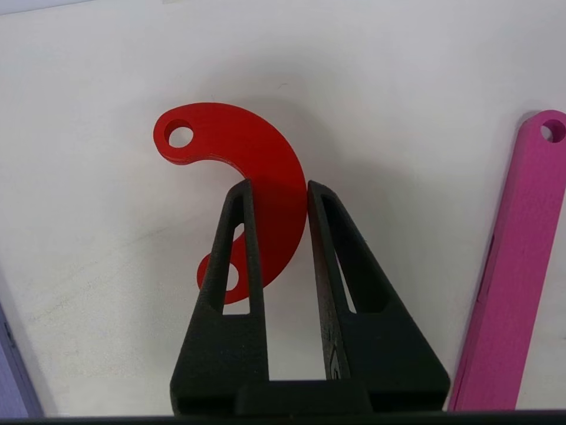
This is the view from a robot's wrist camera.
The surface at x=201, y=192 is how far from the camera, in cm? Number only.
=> 15.0
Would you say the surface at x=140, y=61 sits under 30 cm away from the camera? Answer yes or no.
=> Yes
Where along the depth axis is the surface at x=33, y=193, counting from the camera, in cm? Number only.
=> 14.8
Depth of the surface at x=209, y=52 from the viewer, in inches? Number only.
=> 6.2
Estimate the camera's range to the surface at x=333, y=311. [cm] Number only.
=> 8.2
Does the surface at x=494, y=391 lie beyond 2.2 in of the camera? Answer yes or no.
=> Yes
